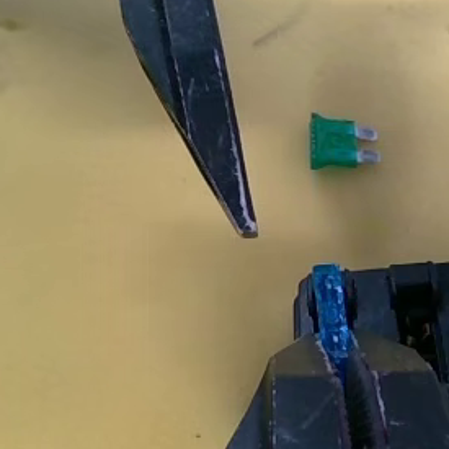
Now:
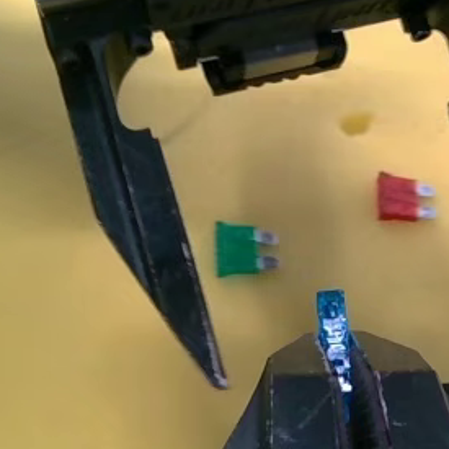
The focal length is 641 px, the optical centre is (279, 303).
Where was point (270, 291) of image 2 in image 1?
[367, 185]
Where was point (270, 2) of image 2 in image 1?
out of view
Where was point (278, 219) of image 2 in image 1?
[379, 119]
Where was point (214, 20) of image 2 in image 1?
out of view
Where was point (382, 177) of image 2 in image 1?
out of view
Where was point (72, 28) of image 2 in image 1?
out of view
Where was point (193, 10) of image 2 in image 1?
out of view
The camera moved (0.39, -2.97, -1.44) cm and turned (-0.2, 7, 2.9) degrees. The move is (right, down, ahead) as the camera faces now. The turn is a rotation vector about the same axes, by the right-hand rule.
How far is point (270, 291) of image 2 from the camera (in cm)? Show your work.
In image 1: (367, 185)
Lens distortion: small
Corrected for the turn = (367, 185) rotated by (0.2, -7, -2.9) degrees = (282, 181)
Disparity in y = 181 - 291 = -110 px
Pixels from centre = 181 - 303 = -122 px
Depth = (focal length * move down - pixels from centre * move ahead) / disparity = (641 * (-2.97) - (-122) * (-1.44)) / (-110) = (-1903.77 - 175.68) / (-110) = -2079.45 / (-110) = 18.9 cm
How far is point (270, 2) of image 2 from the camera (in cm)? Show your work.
In image 1: out of view, so can't triangulate
Depth by eye: about 14.3 cm
